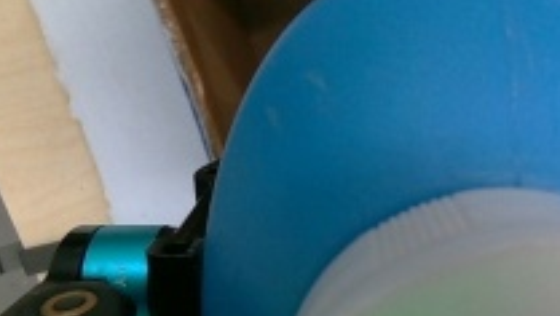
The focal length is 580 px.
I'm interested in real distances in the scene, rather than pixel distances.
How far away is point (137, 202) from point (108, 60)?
9.9 cm

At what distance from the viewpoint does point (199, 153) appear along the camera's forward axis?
1.361 feet

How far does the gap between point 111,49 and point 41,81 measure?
54mm

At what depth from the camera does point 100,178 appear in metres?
0.429

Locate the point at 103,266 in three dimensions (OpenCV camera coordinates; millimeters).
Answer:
(-30, 19, 106)

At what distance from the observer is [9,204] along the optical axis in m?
0.445

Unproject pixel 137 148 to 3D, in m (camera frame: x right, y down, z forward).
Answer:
(-0.096, -0.006, 0.420)

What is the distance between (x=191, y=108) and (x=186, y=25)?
16.9cm

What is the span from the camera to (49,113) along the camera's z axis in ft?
1.396

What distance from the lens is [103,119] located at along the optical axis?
16.55 inches

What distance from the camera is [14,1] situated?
0.414 m

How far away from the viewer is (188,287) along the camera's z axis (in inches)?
4.04

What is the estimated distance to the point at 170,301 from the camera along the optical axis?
10.3 cm

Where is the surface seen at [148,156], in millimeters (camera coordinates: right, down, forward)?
(-89, 0, 420)

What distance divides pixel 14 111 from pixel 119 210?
0.315 feet

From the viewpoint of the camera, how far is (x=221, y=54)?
0.290 metres
